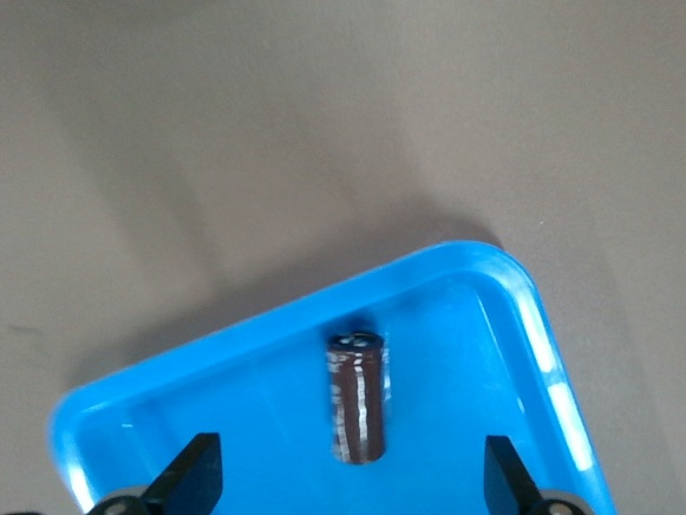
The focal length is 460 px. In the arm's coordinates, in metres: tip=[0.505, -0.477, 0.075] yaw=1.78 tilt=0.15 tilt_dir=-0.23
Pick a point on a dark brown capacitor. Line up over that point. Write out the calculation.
Dark brown capacitor: at (355, 396)
Where the gripper would land: (367, 393)
Gap right in the picture ≈ -0.005 m
Gap up in the picture ≈ -0.001 m
Picture right, in the arm's axes = (cos(yaw), sin(yaw)) = (cos(1.78), sin(1.78)) = (-0.208, 0.978)
Picture up, in the arm's axes = (-sin(yaw), cos(yaw)) = (-0.978, -0.208)
Move = gap right × picture right + gap up × picture up = -0.005 × (-0.208, 0.978) + (-0.001) × (-0.978, -0.208) = (0.002, -0.005) m
Target = tip + move = (0.505, -0.477) + (0.002, -0.005) = (0.507, -0.482) m
Length of the move = √(0.002² + (-0.005)²) = 0.005 m
Lined up before moving (within 0.02 m)? 0.005 < 0.02, so yes
